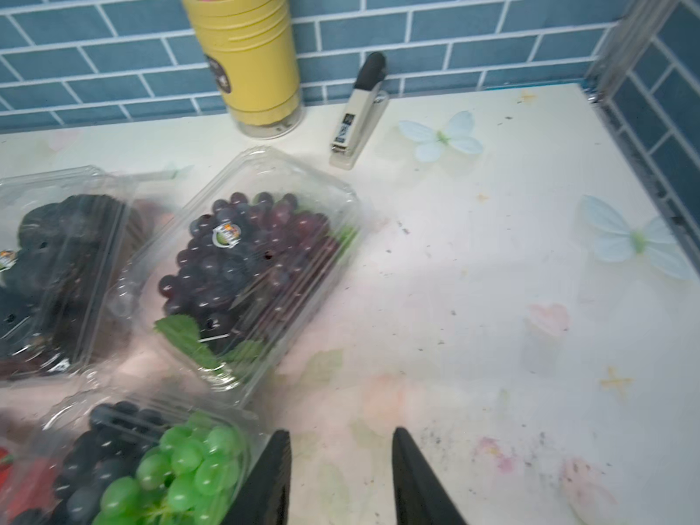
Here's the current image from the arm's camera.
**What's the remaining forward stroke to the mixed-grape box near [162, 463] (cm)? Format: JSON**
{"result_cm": 5.5}

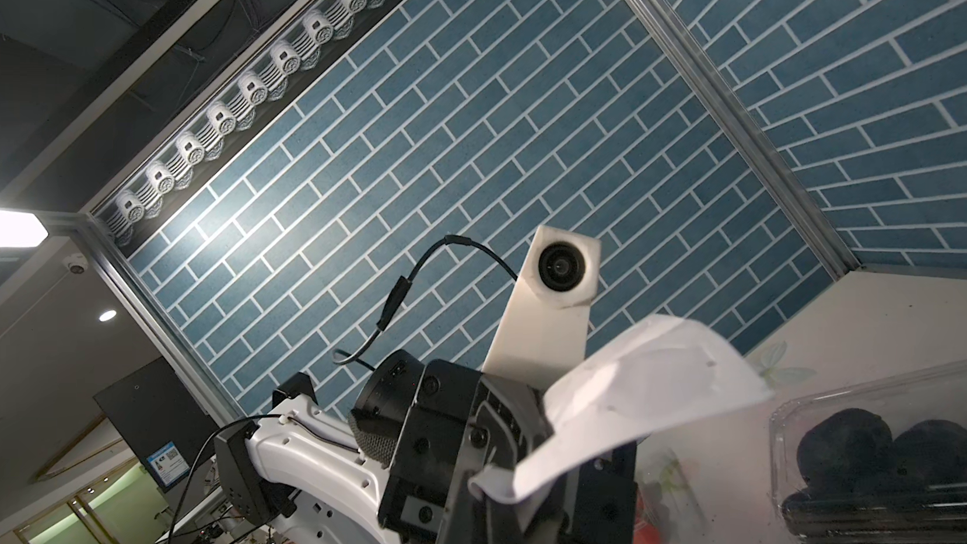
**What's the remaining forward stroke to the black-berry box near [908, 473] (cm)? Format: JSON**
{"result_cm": 14.7}

